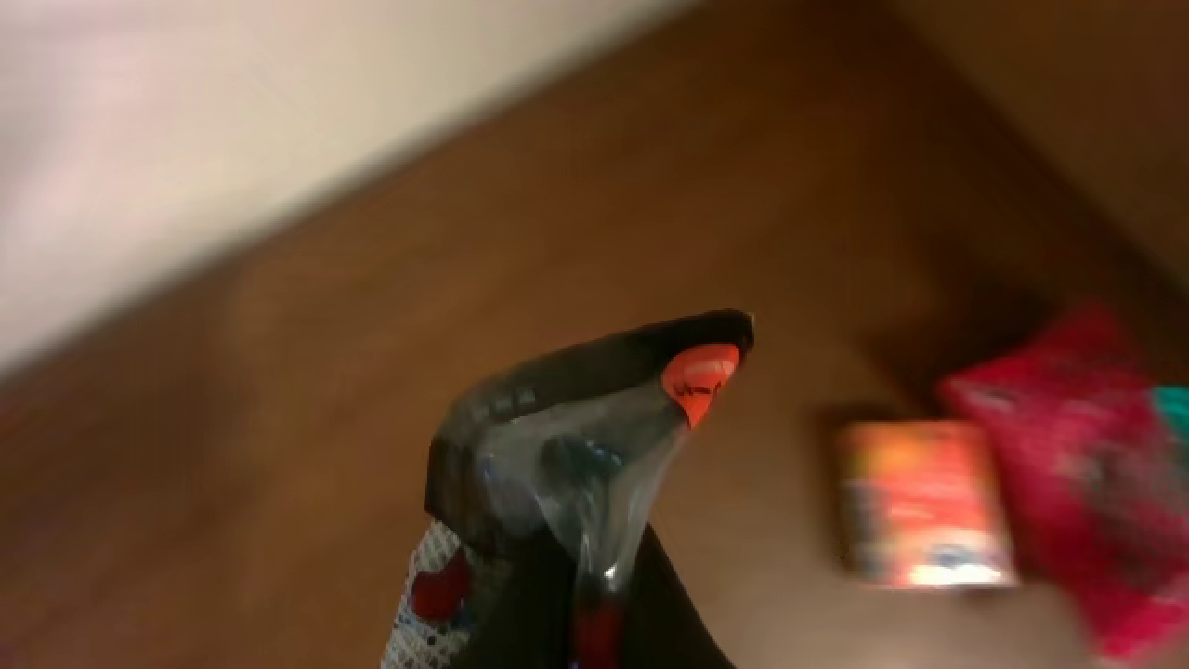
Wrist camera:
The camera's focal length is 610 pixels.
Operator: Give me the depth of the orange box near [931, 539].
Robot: approx. 27.6 cm
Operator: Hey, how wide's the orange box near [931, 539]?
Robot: approx. 7.6 cm
